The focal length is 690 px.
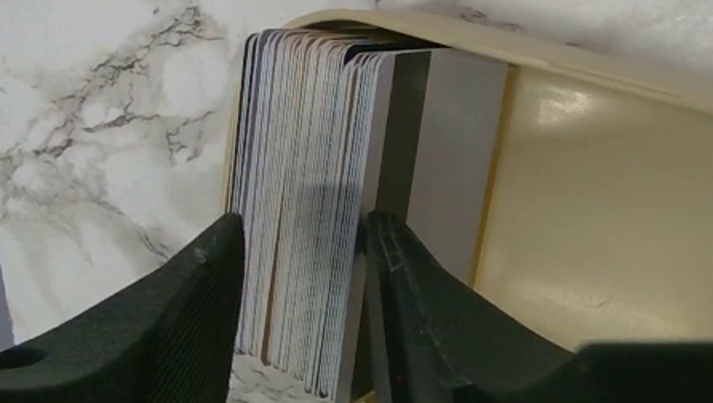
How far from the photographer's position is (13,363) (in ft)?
0.227

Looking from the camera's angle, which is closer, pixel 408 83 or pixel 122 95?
pixel 408 83

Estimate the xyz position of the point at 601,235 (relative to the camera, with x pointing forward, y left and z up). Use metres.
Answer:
(0.184, -0.064, -0.009)

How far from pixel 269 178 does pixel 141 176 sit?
13.8 cm

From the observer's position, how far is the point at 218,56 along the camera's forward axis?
0.798 ft

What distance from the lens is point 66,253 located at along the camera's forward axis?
1.050ft

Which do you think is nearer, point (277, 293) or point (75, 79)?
point (277, 293)

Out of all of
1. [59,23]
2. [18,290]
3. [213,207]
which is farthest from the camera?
[18,290]

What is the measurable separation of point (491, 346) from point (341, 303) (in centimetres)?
8.3

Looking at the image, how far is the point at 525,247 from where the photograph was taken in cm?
19.6

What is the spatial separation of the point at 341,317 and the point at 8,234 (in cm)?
25.0

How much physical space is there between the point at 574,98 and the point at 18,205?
271 mm

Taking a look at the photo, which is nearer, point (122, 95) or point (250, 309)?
point (250, 309)

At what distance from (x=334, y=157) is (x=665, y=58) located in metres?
0.086

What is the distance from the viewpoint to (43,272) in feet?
1.098

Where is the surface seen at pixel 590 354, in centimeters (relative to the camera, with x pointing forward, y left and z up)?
(3.5, -1.1, -0.7)

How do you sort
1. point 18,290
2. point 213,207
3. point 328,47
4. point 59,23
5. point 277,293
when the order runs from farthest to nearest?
point 18,290, point 59,23, point 213,207, point 277,293, point 328,47

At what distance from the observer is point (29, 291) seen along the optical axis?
1.133 ft

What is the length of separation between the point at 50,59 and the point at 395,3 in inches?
6.79

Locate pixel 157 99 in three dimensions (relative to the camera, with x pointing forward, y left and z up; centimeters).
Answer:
(26.5, 7.8, 4.0)

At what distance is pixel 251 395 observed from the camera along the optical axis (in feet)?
0.904

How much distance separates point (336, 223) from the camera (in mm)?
156

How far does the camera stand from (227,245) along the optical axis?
122 mm
